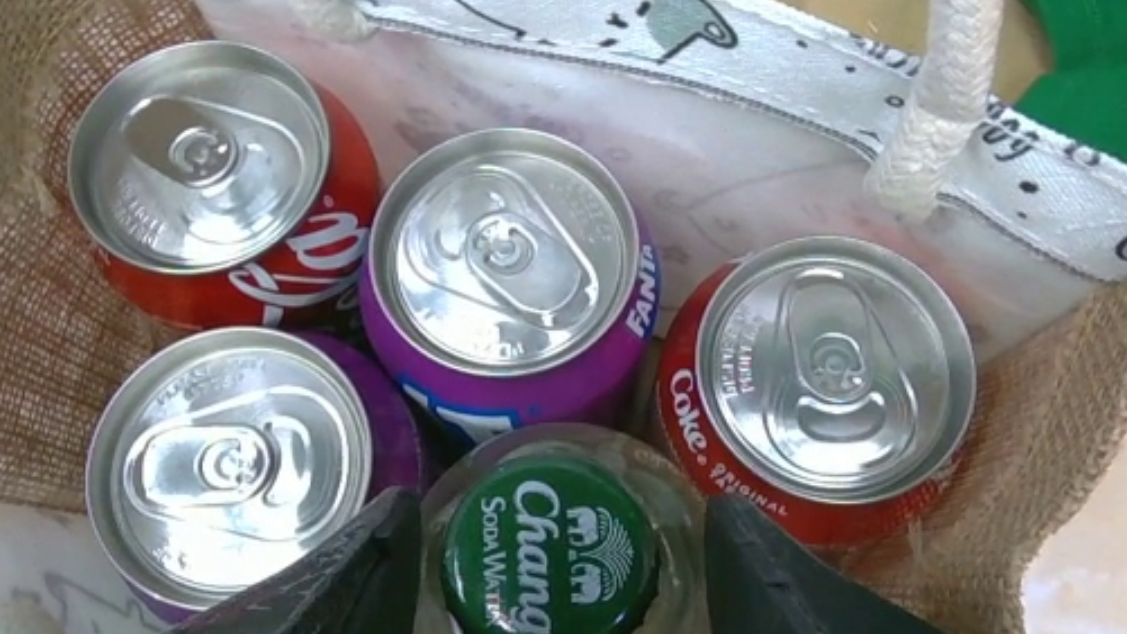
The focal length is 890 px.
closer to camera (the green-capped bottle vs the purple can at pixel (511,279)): the green-capped bottle
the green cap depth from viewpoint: 6 in
